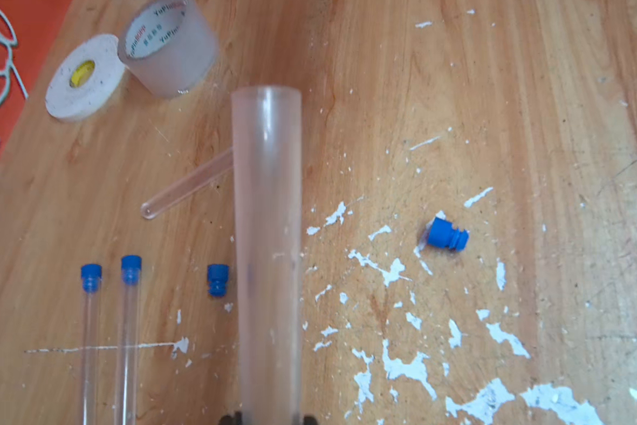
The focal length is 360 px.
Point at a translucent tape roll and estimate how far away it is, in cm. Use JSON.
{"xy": [170, 42], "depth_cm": 34.3}
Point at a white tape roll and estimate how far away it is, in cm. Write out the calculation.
Pixel: (90, 72)
Opposite edges: (58, 118), (116, 37)
Span in pixels = sqrt((116 - 58)^2 + (118 - 37)^2) = 100 px
True span ≈ 12.2 cm
Distance = focal length * true span / span in pixels = 360 * 12.2 / 100 = 43.9 cm
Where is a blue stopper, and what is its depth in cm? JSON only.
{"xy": [216, 270], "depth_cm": 26.2}
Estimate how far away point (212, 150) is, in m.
0.328
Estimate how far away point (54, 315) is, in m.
0.330
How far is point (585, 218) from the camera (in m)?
0.196
